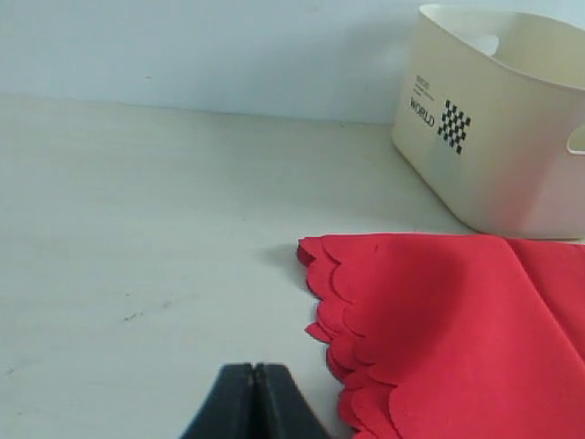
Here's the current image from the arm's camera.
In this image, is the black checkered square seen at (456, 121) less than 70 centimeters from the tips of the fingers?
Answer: Yes
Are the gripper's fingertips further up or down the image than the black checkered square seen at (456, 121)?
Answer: Down
